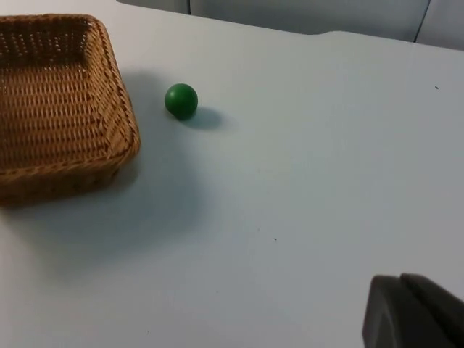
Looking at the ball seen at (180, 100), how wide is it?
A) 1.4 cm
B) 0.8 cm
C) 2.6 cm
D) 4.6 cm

D

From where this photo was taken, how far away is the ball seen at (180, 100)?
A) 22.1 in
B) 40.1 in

A

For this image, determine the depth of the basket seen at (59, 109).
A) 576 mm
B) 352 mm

A

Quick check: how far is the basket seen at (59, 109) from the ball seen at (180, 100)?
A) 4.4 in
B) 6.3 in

B

